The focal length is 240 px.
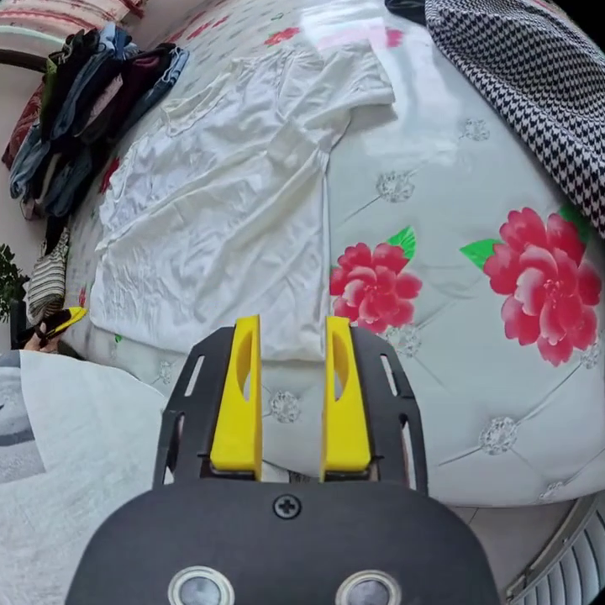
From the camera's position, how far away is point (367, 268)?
0.570 feet

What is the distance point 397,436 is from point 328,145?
23.2 centimetres

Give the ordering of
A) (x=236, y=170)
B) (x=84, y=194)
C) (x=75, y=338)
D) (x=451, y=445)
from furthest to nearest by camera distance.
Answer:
(x=84, y=194)
(x=75, y=338)
(x=236, y=170)
(x=451, y=445)

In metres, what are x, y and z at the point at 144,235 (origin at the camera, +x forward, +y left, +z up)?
(0.302, 0.237, 0.107)

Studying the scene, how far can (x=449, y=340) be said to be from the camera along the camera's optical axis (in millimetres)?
143

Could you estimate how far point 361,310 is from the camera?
172mm

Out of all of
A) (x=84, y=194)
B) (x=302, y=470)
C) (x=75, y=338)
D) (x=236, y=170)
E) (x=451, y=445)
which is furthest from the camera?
(x=84, y=194)

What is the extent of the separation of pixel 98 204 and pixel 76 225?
0.248 meters

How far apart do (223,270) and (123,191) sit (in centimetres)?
37.3

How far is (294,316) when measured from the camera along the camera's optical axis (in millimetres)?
189

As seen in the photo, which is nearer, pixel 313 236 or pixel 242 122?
pixel 313 236

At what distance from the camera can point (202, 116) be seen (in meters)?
0.288

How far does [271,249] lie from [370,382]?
156 millimetres

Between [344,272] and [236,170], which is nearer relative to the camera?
[344,272]

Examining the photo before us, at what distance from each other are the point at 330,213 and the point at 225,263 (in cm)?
11.1

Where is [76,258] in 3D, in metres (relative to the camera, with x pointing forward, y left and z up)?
(0.513, 0.693, 0.157)

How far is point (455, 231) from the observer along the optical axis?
150 mm

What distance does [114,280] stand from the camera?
1.086 feet

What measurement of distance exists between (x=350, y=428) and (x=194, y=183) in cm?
31.5

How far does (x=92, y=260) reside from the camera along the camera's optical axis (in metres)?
0.423

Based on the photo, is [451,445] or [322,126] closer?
[451,445]

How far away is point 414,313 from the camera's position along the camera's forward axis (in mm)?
156

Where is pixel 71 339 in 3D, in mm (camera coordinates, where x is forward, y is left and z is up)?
(467, 667, -93)
